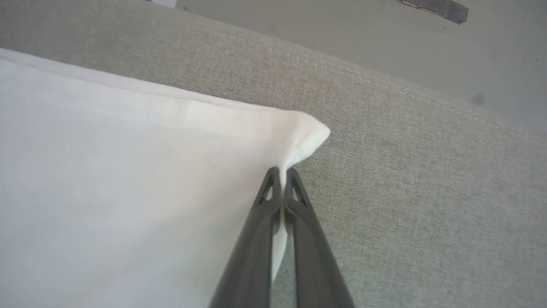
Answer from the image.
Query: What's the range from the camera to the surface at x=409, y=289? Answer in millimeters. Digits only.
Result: 100
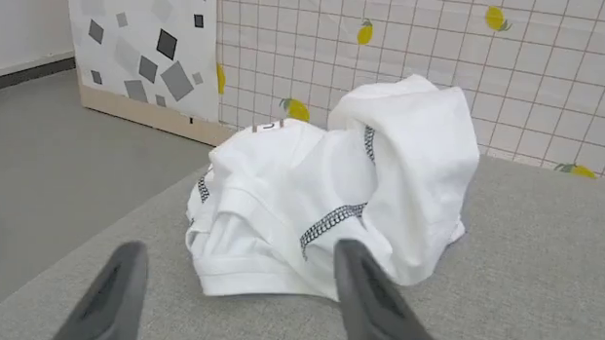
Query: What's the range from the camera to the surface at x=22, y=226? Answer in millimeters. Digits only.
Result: 987
